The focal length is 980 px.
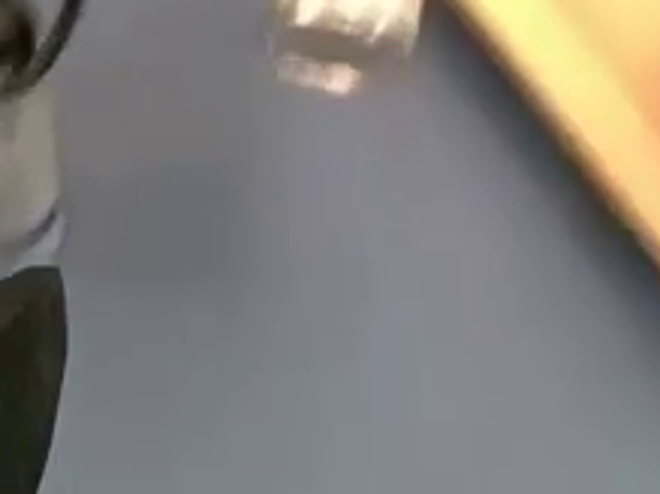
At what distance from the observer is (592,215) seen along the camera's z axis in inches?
20.44

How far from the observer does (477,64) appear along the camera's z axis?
546 mm

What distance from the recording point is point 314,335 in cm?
46.4

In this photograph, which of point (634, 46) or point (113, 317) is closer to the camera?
point (113, 317)

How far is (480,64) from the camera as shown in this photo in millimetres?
546

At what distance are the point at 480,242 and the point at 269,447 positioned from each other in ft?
0.491

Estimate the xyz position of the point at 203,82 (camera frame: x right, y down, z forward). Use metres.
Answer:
(-0.066, -0.087, 0.509)

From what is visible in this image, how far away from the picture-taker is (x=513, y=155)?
0.525 meters

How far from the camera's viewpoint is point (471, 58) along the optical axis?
547 millimetres

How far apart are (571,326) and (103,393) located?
226 millimetres

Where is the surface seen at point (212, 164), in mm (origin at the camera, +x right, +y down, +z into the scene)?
(-59, -42, 490)

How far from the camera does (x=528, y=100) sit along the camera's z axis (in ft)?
1.775

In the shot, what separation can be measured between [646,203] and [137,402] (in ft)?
0.850

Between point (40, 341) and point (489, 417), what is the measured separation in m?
0.386

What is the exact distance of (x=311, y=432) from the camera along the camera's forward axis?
44.6cm

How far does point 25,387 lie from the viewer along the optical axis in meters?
0.094

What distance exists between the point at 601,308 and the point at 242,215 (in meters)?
0.187

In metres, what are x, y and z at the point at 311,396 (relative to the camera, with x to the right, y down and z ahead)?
(-0.008, 0.067, 0.453)

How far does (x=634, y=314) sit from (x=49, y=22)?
33.8 cm
